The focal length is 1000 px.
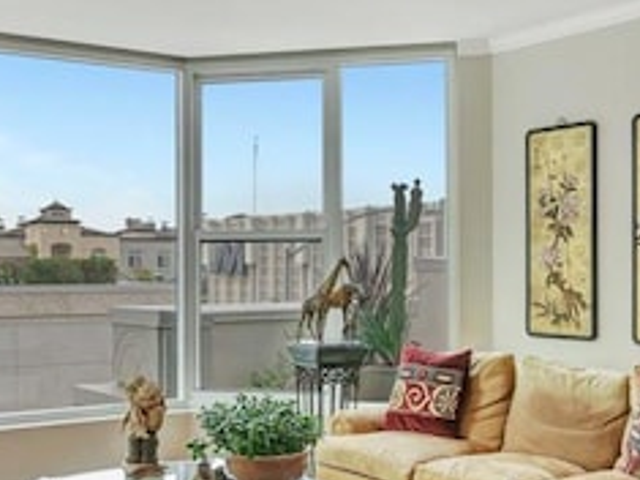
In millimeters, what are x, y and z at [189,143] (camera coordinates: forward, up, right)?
(6304, 608, -837)

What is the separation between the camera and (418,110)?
6114 mm

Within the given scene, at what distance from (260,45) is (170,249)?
138 cm

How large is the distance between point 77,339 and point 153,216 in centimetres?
91

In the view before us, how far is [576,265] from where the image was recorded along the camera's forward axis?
17.5 feet

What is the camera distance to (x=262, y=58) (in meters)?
6.28

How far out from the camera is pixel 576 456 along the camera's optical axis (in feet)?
14.6

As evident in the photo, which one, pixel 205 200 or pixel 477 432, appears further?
pixel 205 200

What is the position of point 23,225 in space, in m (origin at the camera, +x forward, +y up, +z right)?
(5.74, 0.09, -1.75)

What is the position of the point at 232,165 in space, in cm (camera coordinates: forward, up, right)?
(633, 47, -56)

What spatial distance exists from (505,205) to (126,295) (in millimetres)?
2342

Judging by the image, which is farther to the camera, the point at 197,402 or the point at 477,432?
the point at 197,402

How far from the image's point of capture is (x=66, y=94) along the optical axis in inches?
234

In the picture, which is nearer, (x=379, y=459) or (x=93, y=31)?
(x=379, y=459)

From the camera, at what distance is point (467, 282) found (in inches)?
231

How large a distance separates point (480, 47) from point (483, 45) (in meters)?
0.02

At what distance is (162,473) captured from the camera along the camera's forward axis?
4.04m

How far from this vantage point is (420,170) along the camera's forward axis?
6.05 meters

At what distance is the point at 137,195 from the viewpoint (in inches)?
243

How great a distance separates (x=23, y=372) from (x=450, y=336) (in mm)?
2520

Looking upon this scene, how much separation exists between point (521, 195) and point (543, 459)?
1.73m
